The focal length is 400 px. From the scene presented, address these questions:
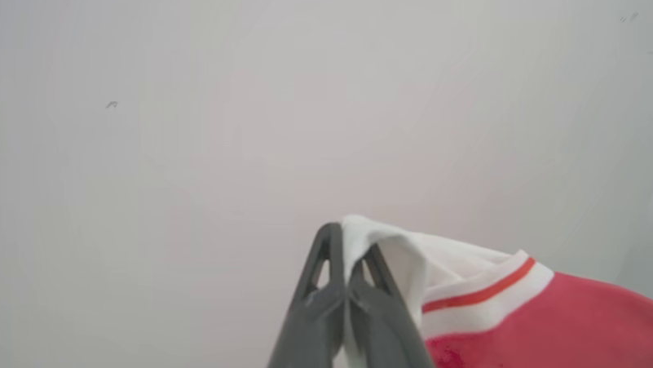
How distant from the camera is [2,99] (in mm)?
278

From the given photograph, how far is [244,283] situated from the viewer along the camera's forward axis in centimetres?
37.2

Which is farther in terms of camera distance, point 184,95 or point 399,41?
point 399,41

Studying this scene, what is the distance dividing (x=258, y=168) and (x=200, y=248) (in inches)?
3.32

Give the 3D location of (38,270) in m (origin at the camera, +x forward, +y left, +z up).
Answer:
(0.312, 0.219, -0.066)

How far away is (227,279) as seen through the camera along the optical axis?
1.198 feet

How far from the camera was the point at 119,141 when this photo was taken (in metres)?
0.307

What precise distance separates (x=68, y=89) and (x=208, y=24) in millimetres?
110

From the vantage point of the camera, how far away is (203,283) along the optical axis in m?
0.358

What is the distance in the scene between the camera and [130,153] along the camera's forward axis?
312 mm

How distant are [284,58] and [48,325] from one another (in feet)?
0.942

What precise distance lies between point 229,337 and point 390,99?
274 mm

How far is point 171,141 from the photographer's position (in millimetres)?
322

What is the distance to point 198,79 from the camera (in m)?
0.315

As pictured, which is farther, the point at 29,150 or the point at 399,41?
the point at 399,41

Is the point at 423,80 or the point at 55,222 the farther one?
the point at 423,80

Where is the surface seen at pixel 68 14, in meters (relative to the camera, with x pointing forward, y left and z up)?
(0.287, 0.184, 0.121)

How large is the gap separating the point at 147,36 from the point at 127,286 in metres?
0.199

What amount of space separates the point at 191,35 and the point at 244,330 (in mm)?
263

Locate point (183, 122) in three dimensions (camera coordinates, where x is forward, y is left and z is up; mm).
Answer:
(322, 113, 49)

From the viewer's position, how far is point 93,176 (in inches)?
12.14
